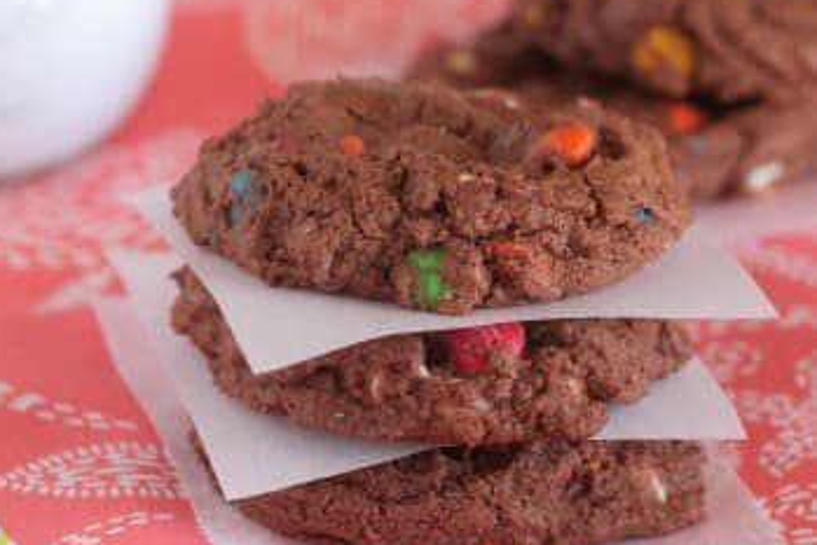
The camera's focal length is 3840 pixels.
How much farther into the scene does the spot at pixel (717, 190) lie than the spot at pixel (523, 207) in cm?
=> Estimated 9.8cm.
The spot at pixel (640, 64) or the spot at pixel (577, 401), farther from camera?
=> The spot at pixel (640, 64) sits farther back.
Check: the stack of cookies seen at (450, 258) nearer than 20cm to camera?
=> no
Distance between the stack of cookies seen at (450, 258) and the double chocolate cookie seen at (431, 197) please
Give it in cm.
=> Looks like 1.1cm.
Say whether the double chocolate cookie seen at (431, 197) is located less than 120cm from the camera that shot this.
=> yes
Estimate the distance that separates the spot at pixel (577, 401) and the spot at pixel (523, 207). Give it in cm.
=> ~2.7cm
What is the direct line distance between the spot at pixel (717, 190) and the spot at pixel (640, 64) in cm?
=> 2.5cm or so.
